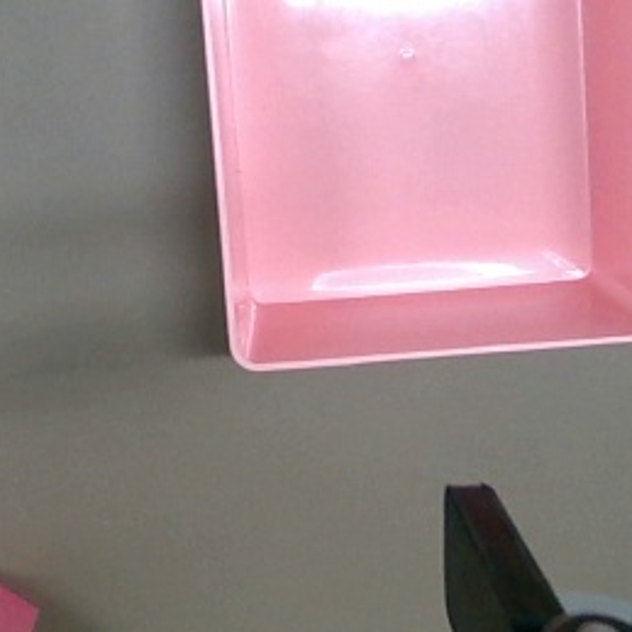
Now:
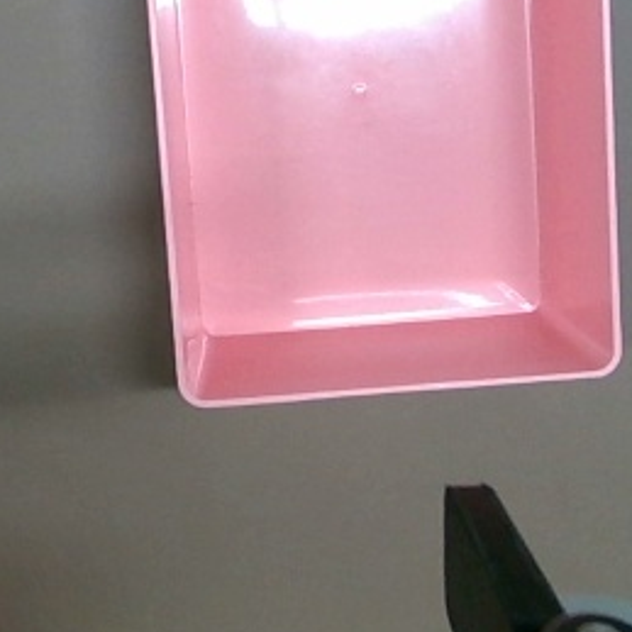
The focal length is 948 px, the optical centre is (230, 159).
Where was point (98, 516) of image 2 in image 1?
[146, 484]
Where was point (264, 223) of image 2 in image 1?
[312, 190]
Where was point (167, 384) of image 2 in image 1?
[219, 348]
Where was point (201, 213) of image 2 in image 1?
[248, 180]
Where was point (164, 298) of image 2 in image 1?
[212, 266]
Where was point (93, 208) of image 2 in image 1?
[141, 176]
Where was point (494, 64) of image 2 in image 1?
[544, 28]
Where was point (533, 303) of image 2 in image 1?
[584, 270]
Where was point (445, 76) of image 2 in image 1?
[494, 40]
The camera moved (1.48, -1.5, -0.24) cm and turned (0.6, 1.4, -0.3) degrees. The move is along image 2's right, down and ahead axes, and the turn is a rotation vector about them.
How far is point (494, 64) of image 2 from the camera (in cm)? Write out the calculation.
Same point in image 1: (544, 28)
Lens distortion: small
With the camera's turn undone = (544, 28) rotated by (-0.6, -1.4, 0.3) degrees = (519, 41)
Shift in x = 519 − 494 = 25 px
Pixels from centre = 519 − 230 = 289 px
Depth = (focal length × move right − pixels from centre × move ahead) / shift = (948 × 1.48 − 289 × (-0.24)) / 25 = (1403.04 − (-69.36)) / 25 = 1472.4 / 25 = 58.9 cm
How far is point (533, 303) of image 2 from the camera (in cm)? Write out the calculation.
Same point in image 1: (584, 270)
Lens distortion: small
With the camera's turn undone = (584, 270) rotated by (-0.6, -1.4, 0.3) degrees = (558, 281)
Shift in x = 558 − 533 = 25 px
Pixels from centre = 558 − 230 = 328 px
Depth = (focal length × move right − pixels from centre × move ahead) / shift = (948 × 1.48 − 328 × (-0.24)) / 25 = (1403.04 − (-78.72)) / 25 = 1481.76 / 25 = 59.3 cm
